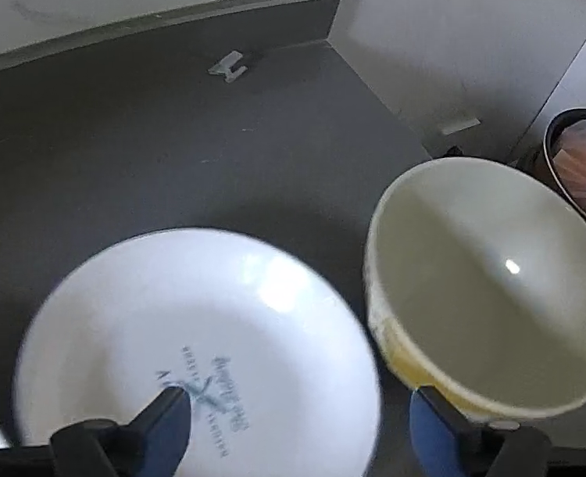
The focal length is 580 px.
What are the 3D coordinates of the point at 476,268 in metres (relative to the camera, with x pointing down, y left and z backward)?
(0.018, -0.113, -0.347)

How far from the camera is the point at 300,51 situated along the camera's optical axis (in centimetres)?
47.4

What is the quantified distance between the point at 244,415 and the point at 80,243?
0.142 metres

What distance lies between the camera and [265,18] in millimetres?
431

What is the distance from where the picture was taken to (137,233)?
1.127ft

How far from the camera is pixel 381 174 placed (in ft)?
1.347

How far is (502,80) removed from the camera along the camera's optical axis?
0.775m

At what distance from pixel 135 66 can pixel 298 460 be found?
289 mm

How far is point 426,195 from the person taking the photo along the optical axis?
321 mm

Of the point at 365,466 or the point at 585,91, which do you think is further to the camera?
the point at 585,91

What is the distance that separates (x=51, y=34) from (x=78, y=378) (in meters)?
0.230

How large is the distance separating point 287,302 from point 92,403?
0.115 m

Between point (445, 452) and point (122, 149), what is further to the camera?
point (122, 149)

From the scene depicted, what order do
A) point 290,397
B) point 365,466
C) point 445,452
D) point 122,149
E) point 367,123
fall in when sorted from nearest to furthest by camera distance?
point 445,452 → point 365,466 → point 290,397 → point 122,149 → point 367,123

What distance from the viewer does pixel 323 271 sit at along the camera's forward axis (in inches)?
13.94

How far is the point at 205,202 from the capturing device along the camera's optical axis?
1.201 ft

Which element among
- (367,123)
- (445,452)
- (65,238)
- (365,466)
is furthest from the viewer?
(367,123)

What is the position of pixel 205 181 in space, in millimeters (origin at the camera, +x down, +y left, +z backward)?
(-37, 57, -376)

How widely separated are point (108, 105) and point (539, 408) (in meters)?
0.338

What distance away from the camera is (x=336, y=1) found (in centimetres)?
45.7

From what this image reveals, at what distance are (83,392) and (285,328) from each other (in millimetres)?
111

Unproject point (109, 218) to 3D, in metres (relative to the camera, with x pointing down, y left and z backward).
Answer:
(-0.013, 0.112, -0.345)
